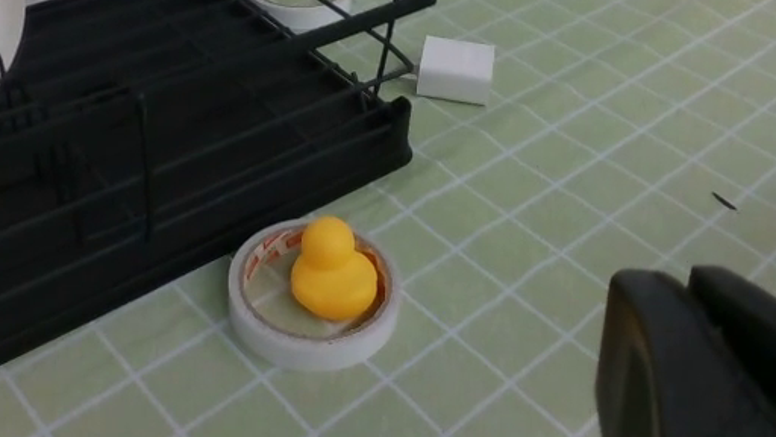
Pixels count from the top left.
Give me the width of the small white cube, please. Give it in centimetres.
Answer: approximately 5.1 centimetres
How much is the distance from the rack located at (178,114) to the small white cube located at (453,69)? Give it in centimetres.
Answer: approximately 20.0 centimetres
